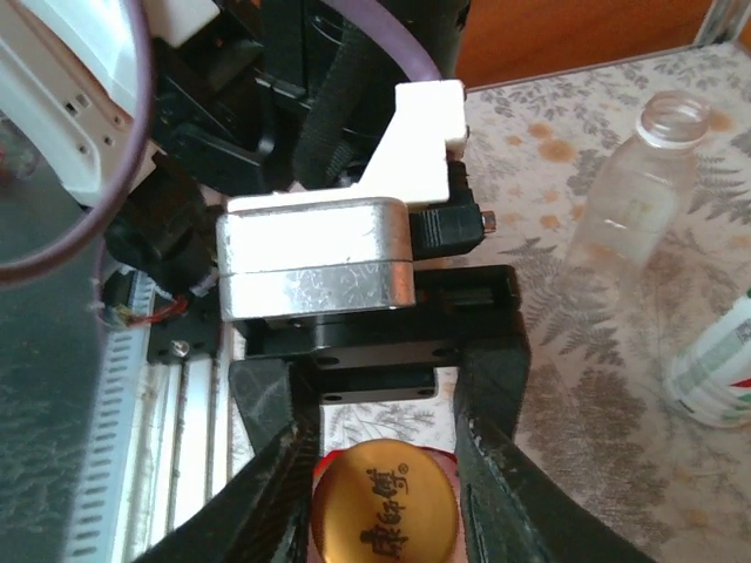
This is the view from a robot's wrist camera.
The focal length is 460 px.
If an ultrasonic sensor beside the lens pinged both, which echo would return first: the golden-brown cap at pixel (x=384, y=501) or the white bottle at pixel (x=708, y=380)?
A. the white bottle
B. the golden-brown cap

B. the golden-brown cap

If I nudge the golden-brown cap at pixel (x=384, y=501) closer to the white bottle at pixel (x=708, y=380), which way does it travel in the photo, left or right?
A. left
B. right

B. right

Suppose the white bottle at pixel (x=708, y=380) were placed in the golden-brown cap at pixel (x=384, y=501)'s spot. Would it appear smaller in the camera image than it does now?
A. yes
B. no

B. no

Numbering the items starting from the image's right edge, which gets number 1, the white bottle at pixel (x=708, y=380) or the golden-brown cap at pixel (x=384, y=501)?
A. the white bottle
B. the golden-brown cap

A. the white bottle

